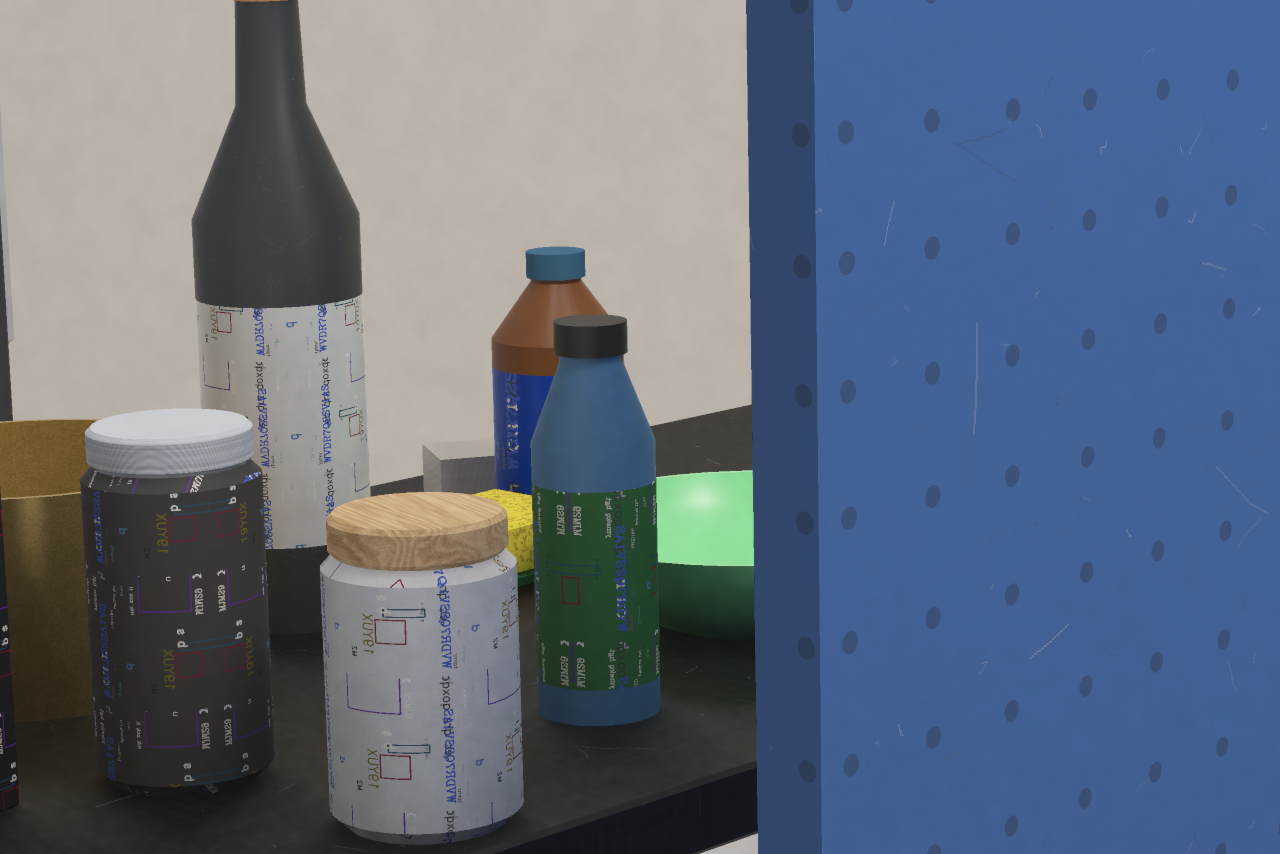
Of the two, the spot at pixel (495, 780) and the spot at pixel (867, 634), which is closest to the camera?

the spot at pixel (867, 634)

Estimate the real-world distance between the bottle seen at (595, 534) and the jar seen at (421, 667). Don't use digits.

sixteen centimetres

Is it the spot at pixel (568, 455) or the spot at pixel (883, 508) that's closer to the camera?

the spot at pixel (883, 508)

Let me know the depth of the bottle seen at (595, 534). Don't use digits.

one hundred twenty-nine centimetres

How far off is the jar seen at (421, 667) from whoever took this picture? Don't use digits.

one hundred fifteen centimetres

